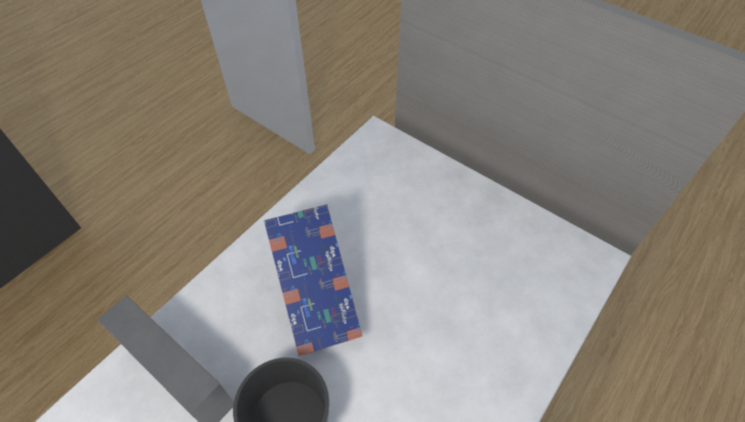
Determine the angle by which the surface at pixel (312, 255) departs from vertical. Roughly 60 degrees
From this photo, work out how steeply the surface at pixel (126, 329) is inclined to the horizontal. Roughly 0 degrees
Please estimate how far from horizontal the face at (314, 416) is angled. Roughly 0 degrees
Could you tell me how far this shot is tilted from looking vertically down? Roughly 36 degrees
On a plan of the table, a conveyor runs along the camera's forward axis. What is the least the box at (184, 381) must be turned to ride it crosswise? Roughly 39 degrees
